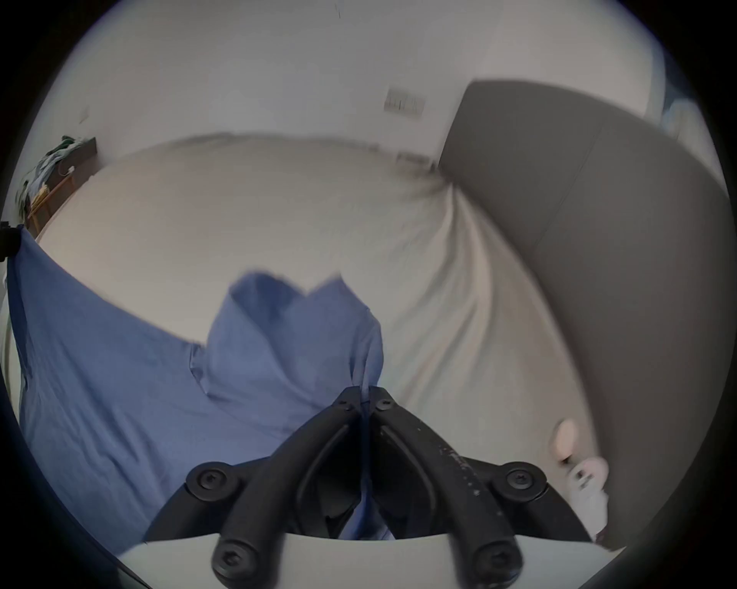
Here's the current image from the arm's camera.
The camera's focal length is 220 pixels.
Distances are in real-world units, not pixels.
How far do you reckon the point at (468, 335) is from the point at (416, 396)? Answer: 0.119 metres
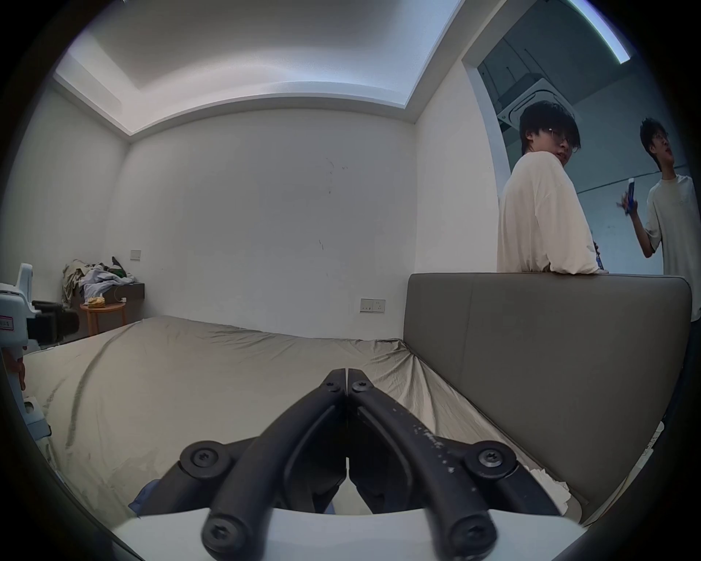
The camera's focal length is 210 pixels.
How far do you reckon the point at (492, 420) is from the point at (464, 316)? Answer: 0.414 metres
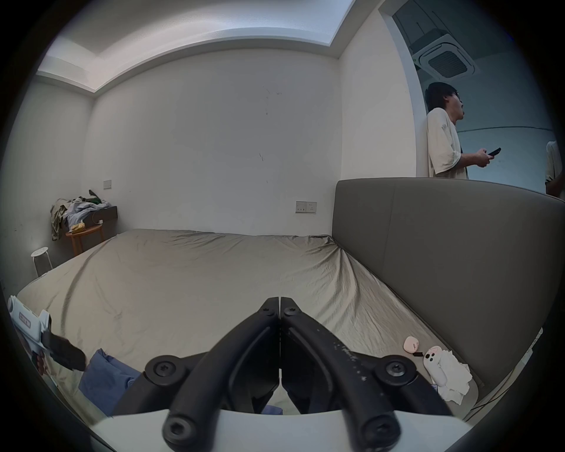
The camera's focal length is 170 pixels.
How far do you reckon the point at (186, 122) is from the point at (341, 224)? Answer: 1.572 metres
